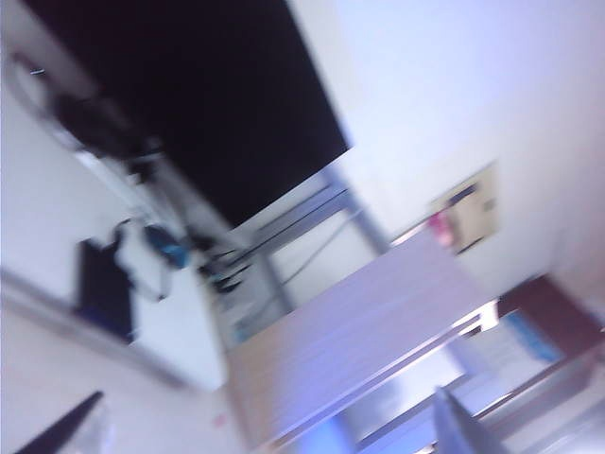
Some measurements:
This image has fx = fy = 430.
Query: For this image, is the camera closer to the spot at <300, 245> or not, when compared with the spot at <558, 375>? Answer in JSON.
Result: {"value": true}
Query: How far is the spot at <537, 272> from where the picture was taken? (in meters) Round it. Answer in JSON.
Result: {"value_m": 2.2}
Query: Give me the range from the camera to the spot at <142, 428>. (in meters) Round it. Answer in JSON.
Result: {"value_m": 0.5}
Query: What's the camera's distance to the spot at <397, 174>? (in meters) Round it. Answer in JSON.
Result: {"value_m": 1.3}
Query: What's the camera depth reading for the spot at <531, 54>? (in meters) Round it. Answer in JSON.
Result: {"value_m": 1.2}
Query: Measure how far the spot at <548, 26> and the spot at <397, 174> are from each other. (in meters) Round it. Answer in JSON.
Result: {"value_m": 0.6}
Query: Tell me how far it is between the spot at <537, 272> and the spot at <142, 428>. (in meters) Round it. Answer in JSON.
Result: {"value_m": 2.2}
